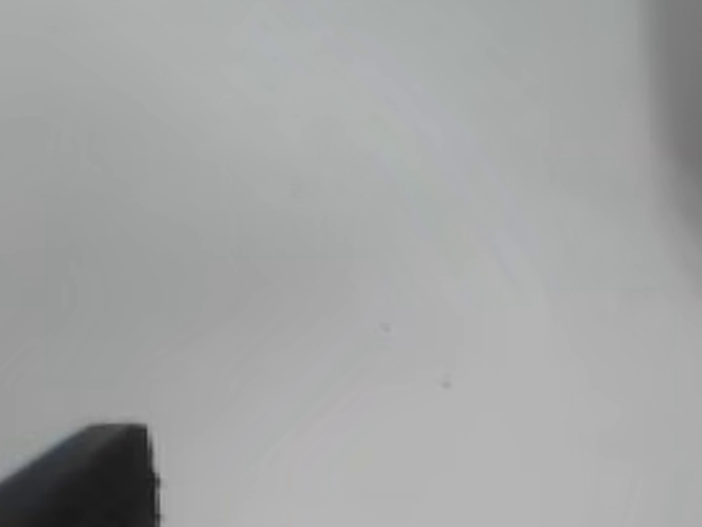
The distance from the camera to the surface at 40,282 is 458 mm.
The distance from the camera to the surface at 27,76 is 521 mm.
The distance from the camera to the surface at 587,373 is 419 mm.
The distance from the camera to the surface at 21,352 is 440 mm.
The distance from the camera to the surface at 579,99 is 496 mm.
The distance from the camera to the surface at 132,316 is 446 mm.
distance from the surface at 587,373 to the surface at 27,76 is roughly 242 mm
